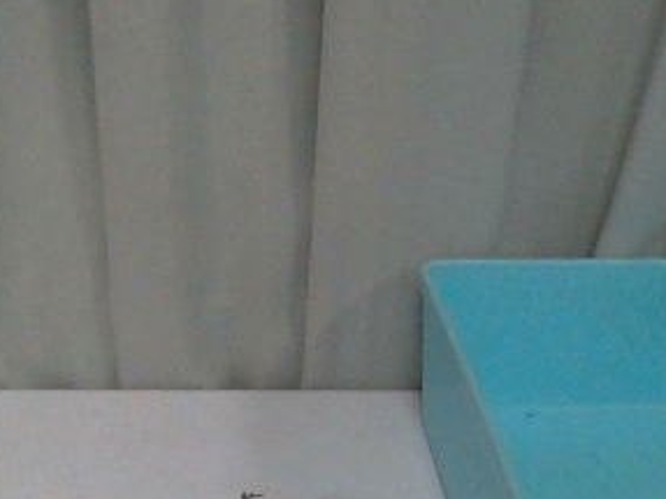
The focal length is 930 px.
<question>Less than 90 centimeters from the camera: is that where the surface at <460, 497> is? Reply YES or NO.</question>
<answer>YES.</answer>
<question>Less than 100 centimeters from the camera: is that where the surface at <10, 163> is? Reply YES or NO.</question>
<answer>YES.</answer>
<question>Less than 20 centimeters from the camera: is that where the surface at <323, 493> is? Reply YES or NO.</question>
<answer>NO.</answer>
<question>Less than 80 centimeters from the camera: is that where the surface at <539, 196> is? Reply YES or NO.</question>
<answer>YES.</answer>
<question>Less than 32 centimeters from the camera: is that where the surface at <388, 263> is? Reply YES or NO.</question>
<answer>NO.</answer>
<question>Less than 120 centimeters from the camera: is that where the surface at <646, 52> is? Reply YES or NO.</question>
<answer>YES.</answer>
